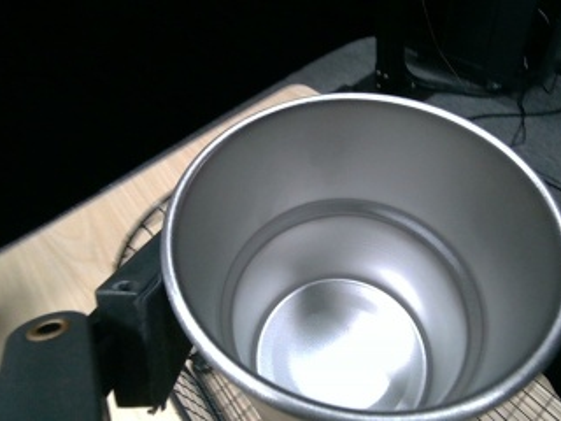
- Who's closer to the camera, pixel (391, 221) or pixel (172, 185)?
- Pixel (391, 221) and pixel (172, 185) differ in depth, and the closer of them is pixel (391, 221).
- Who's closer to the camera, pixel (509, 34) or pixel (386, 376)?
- Pixel (509, 34) and pixel (386, 376) differ in depth, and the closer of them is pixel (386, 376).
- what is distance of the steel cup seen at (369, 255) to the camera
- The distance from the camera to the steel cup seen at (369, 255) is 11.1 cm.
